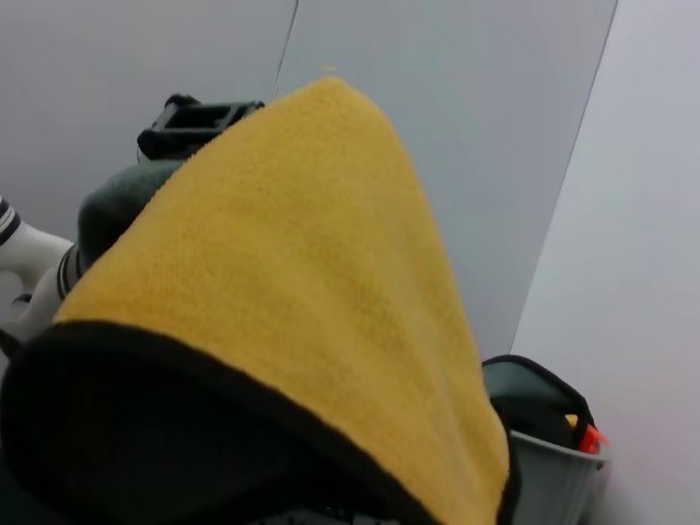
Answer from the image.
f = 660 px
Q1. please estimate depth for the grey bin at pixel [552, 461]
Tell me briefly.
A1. The camera sees the grey bin at pixel [552, 461] at a depth of 46.3 centimetres.

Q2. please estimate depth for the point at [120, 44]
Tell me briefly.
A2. The camera sees the point at [120, 44] at a depth of 69.8 centimetres.

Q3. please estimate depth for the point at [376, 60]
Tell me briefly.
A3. The camera sees the point at [376, 60] at a depth of 79.1 centimetres.

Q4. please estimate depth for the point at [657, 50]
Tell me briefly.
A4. The camera sees the point at [657, 50] at a depth of 80.4 centimetres.

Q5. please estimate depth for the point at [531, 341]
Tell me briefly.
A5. The camera sees the point at [531, 341] at a depth of 86.8 centimetres.

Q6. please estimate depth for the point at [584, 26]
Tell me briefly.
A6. The camera sees the point at [584, 26] at a depth of 90.5 centimetres.

